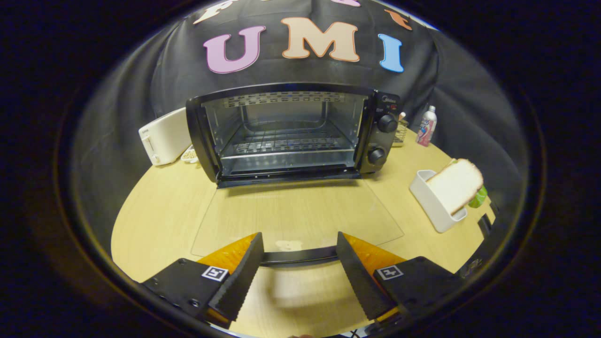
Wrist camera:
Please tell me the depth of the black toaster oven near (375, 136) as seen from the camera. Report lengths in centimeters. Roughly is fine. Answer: about 24 cm
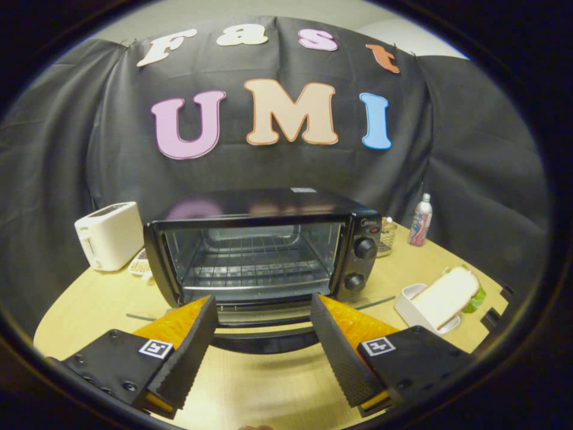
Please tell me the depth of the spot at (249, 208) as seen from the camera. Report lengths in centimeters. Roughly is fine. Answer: about 26 cm
